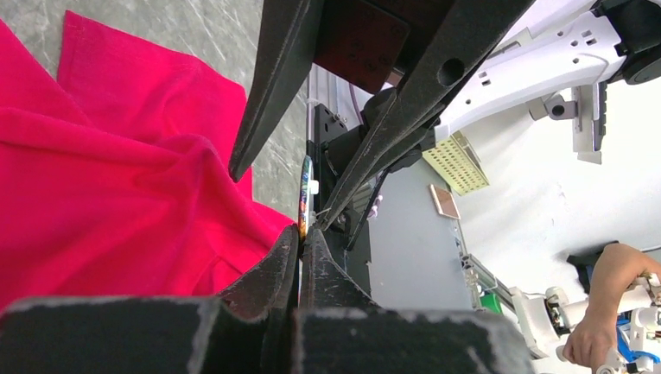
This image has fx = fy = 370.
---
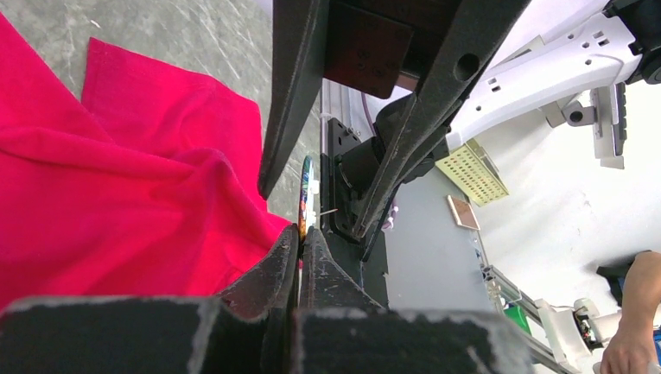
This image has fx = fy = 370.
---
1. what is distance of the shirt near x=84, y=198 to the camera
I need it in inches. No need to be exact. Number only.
9
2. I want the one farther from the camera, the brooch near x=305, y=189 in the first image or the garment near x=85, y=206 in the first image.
garment
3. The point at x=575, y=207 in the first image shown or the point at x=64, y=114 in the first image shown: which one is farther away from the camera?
point at x=575, y=207 in the first image shown
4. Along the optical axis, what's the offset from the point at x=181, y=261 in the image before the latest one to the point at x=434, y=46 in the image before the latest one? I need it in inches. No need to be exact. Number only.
-5
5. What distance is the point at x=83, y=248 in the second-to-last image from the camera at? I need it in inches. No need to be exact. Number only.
8
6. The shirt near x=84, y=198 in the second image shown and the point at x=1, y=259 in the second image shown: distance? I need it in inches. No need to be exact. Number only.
2
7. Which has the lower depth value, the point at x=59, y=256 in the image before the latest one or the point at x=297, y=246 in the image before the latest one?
point at x=297, y=246 in the image before the latest one
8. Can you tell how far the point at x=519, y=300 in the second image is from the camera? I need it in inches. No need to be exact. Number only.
35
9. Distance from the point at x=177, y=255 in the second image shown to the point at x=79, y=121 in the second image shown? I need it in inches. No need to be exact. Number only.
5
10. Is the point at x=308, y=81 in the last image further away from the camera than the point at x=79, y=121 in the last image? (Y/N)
N.
